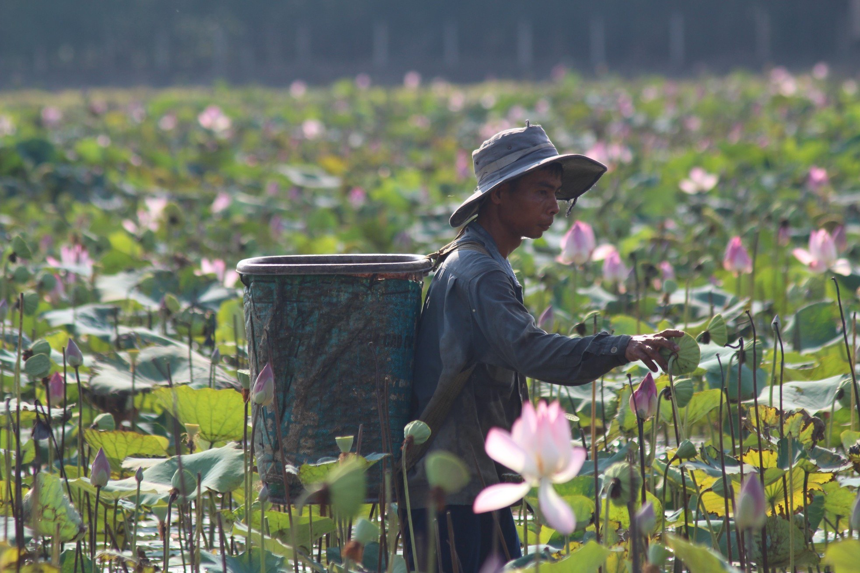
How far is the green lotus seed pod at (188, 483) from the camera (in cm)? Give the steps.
Edges: (186, 466), (186, 498)
True span ≈ 7.2 cm
Span in pixels = 498 − 466 = 32 px
Focal length ≈ 5430 px
Distance = focal length × true span ÷ span in pixels = 5430 × 7.2 ÷ 32 = 1221.8 cm
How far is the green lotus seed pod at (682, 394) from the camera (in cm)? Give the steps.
Edges: (683, 377), (684, 407)
True span ≈ 6.9 cm
Span in pixels = √((684 − 683)² + (407 − 377)²) = 30 px
Distance = focal length × true span ÷ span in pixels = 5430 × 6.9 ÷ 30 = 1248.9 cm
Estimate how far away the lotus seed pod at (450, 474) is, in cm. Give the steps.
Edges: (425, 474), (469, 474)
True span ≈ 9.5 cm
Span in pixels = 469 − 425 = 44 px
Distance = focal length × true span ÷ span in pixels = 5430 × 9.5 ÷ 44 = 1172.4 cm
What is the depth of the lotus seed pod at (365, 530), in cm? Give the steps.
Edges: (354, 526), (378, 539)
True span ≈ 5.8 cm
Span in pixels = √((378 − 354)² + (539 − 526)²) = 27 px
Distance = focal length × true span ÷ span in pixels = 5430 × 5.8 ÷ 27 = 1166.4 cm
